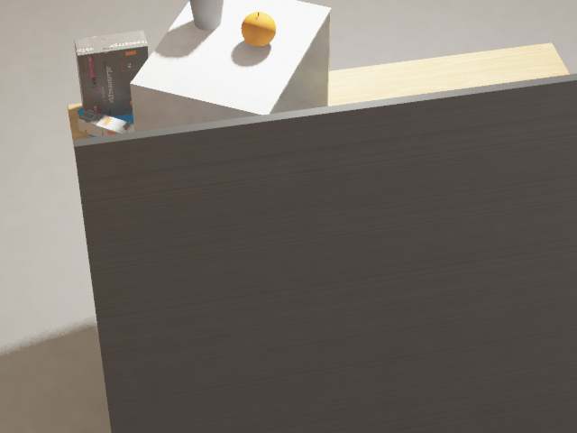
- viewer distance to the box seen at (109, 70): 11.1 feet
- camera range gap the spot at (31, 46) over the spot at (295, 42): 5.6 feet
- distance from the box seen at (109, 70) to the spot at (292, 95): 1.5 feet
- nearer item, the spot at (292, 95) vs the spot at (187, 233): The spot at (187, 233)
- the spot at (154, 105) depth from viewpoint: 10.2 feet
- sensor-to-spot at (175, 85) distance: 10.1 feet
